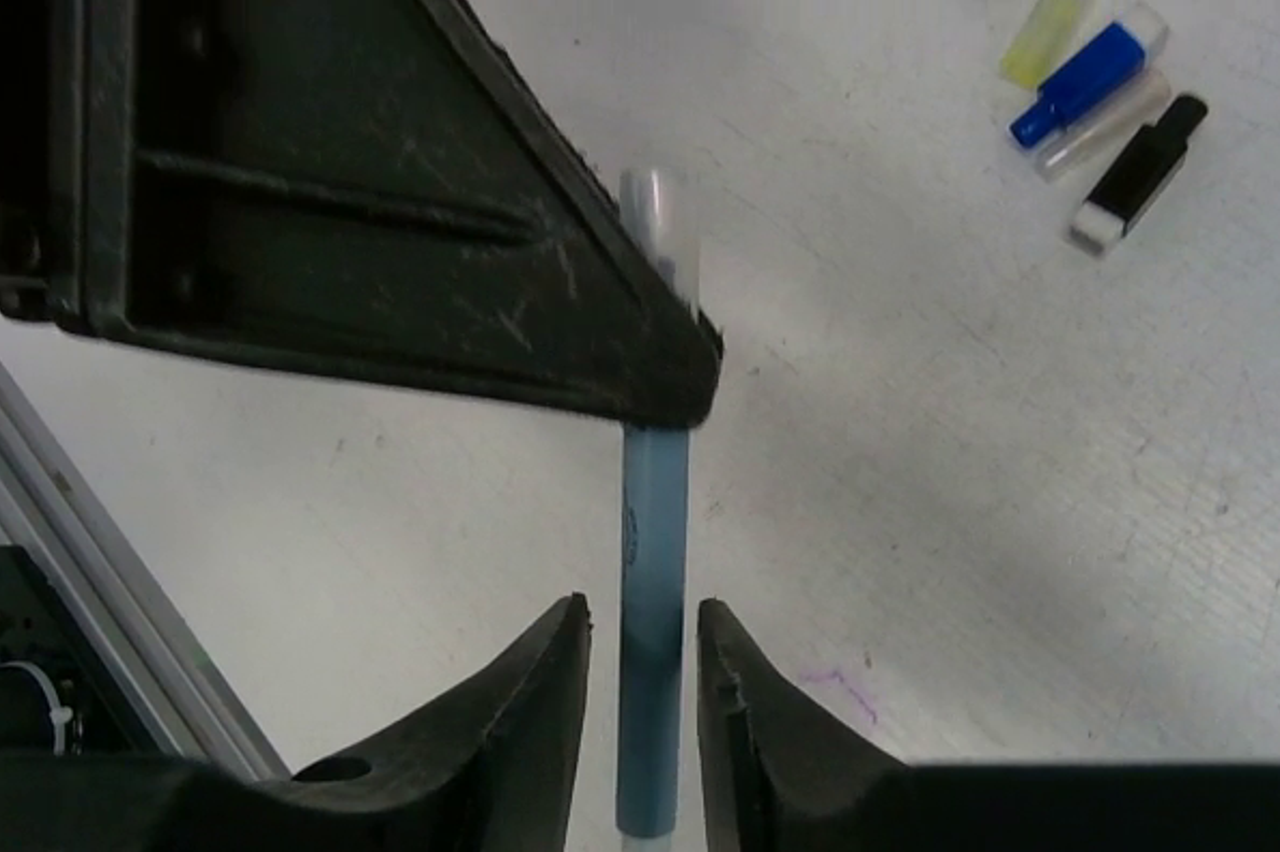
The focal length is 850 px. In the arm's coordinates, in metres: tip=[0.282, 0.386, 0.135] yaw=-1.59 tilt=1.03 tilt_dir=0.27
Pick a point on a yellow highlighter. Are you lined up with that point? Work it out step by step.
Yellow highlighter: pixel (1042, 41)
Where the gripper would land if lowered vertically: (640, 620)
Gap right in the picture ≈ 0.066 m
Gap up in the picture ≈ 0.155 m
Picture right, in the arm's axes = (cos(yaw), sin(yaw)) = (cos(-1.59), sin(-1.59)) = (-0.019, -1.000)
Picture up, in the arm's axes = (-sin(yaw), cos(yaw)) = (1.000, -0.019)
Move = gap right * picture right + gap up * picture up = 0.066 * (-0.019, -1.000) + 0.155 * (1.000, -0.019) = (0.154, -0.069) m
Target = tip + move = (0.282, 0.386) + (0.154, -0.069) = (0.436, 0.317) m
Distance to move = sqrt(0.154^2 + (-0.069)^2) = 0.169 m
Lined up (within 0.02 m)? 0.169 >= 0.02, so no
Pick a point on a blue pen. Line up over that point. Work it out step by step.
Blue pen: pixel (1128, 46)
Where the gripper would land if lowered vertically: (640, 620)
Gap right in the picture ≈ 0.086 m
Gap up in the picture ≈ 0.144 m
Picture right, in the arm's axes = (cos(yaw), sin(yaw)) = (cos(-1.59), sin(-1.59)) = (-0.019, -1.000)
Picture up, in the arm's axes = (-sin(yaw), cos(yaw)) = (1.000, -0.019)
Move = gap right * picture right + gap up * picture up = 0.086 * (-0.019, -1.000) + 0.144 * (1.000, -0.019) = (0.142, -0.089) m
Target = tip + move = (0.282, 0.386) + (0.142, -0.089) = (0.424, 0.297) m
Distance to move = sqrt(0.142^2 + (-0.089)^2) = 0.168 m
Lined up to begin with (within 0.02 m)? 0.168 >= 0.02, so no
